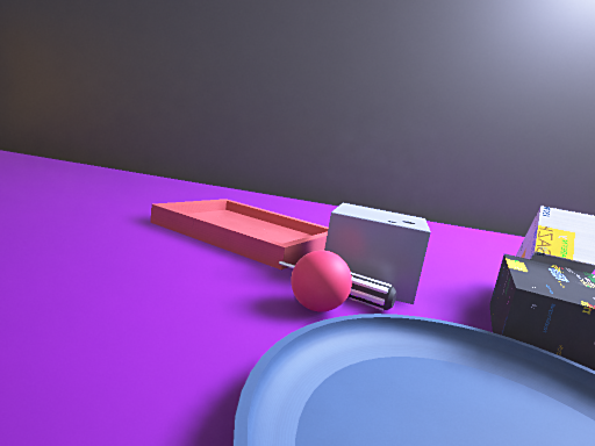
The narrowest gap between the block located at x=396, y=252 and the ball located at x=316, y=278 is 3 centimeters.
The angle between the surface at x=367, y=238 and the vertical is 0 deg.
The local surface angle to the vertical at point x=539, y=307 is 0 deg.
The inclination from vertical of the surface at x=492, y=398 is 90 deg.
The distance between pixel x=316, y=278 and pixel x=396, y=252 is 9 centimeters.
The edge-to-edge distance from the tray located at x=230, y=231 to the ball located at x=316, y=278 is 6 centimeters.
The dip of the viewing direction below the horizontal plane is 12 deg.
